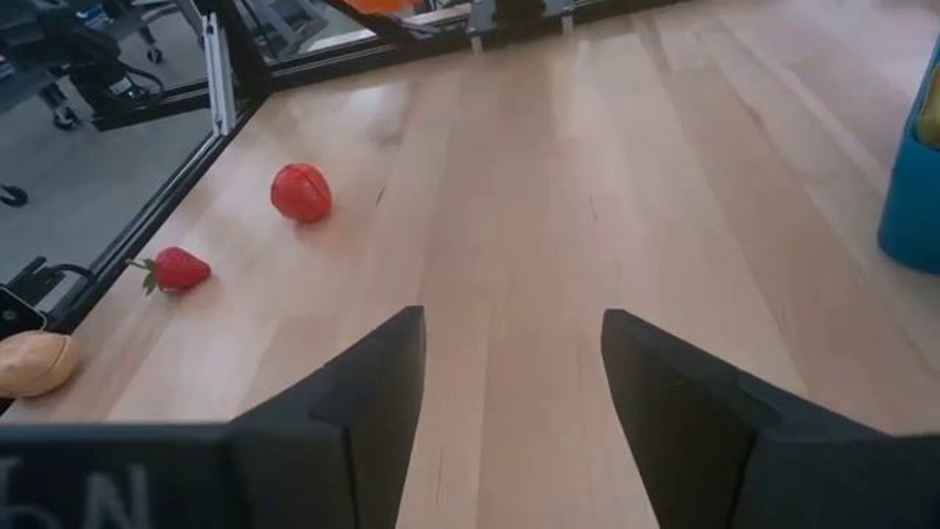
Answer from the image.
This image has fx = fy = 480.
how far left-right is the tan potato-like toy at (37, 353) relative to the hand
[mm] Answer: left: 288
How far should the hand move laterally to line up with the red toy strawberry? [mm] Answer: left: 228
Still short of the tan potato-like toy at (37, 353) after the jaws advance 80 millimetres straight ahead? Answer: yes
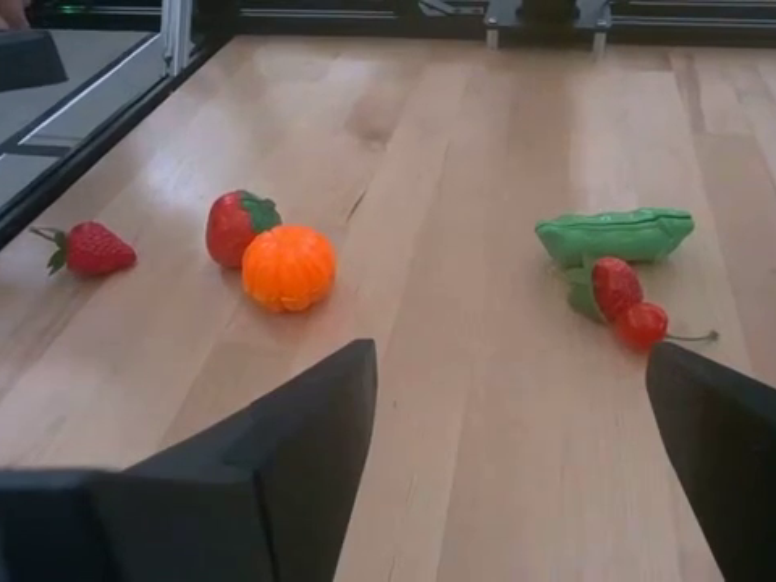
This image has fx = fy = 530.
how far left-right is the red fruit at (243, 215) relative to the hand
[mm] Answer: left: 138
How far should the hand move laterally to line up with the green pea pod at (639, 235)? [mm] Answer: right: 95
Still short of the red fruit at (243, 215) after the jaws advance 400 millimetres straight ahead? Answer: no
